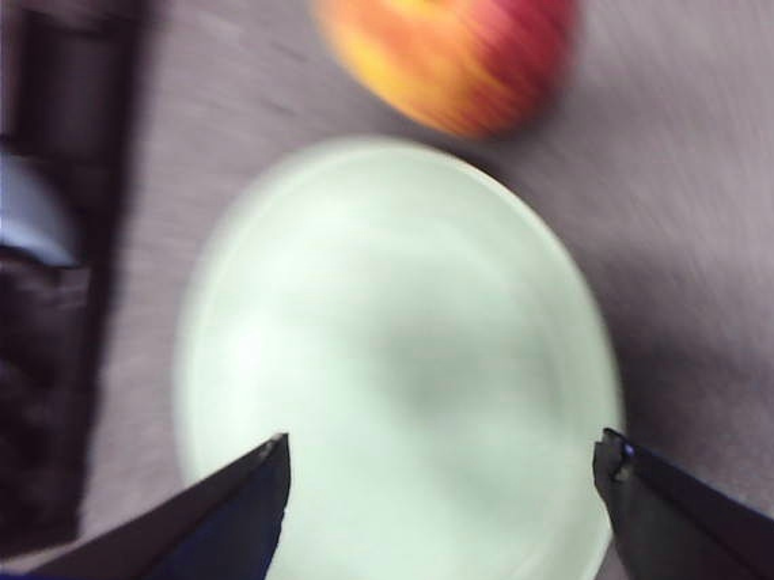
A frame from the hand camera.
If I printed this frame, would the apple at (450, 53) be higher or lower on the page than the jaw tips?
In the frame, the apple at (450, 53) appears higher than the jaw tips.
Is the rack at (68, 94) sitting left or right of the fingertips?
Left, judging by the image.
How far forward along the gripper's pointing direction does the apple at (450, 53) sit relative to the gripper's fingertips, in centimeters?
6.8 centimeters.
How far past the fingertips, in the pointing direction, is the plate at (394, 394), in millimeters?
105 millimeters from the fingertips.
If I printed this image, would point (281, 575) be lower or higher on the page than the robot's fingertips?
Point (281, 575) is lower in the image.
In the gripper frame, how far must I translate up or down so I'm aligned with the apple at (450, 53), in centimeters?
For the arm to point straight at the apple at (450, 53), its up/down shift in the end effector's frame is 8.2 centimeters up.
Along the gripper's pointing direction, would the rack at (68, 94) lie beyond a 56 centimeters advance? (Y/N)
N
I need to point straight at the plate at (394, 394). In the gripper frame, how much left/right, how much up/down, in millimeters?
Move the gripper 20 millimeters to the left and 40 millimeters down.
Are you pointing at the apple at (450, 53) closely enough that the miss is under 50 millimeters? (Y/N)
N
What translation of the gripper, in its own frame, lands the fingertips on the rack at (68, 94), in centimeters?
Measured from the fingertips in the end effector's frame, the rack at (68, 94) lies 20.6 centimeters to the left, 7.2 centimeters up and 24.7 centimeters forward.
